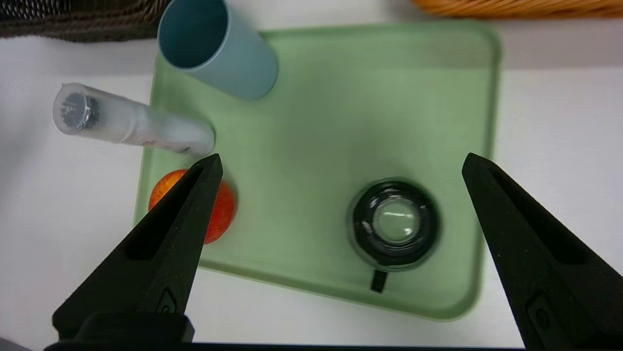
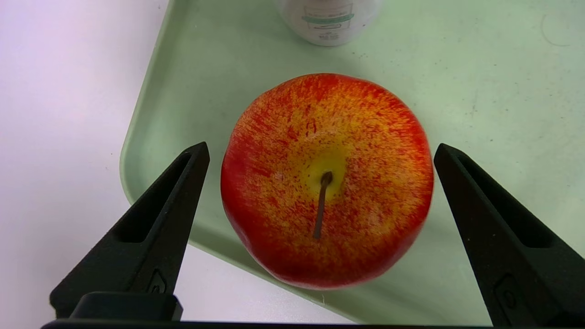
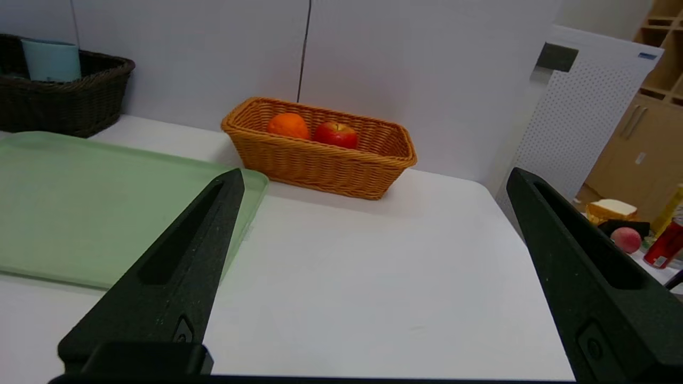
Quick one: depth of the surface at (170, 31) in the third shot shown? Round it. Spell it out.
fifty-nine centimetres

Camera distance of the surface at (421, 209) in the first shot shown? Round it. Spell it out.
twenty-eight centimetres

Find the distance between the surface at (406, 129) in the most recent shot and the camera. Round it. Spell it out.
sixty-two centimetres

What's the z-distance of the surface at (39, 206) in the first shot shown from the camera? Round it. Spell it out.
forty-five centimetres

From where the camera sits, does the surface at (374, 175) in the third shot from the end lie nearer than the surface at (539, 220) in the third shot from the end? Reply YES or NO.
NO

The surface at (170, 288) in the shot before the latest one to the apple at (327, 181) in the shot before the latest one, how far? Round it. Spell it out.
six centimetres

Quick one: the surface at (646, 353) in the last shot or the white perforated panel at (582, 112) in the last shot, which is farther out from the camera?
the white perforated panel at (582, 112) in the last shot

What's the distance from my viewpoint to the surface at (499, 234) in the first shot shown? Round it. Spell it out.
ten centimetres

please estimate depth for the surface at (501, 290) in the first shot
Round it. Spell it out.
twenty-seven centimetres

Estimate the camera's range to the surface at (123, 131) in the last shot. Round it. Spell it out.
sixty-one centimetres

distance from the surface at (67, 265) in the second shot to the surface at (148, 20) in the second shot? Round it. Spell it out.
sixteen centimetres

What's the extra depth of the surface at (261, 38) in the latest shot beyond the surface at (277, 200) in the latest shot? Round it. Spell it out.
nine centimetres

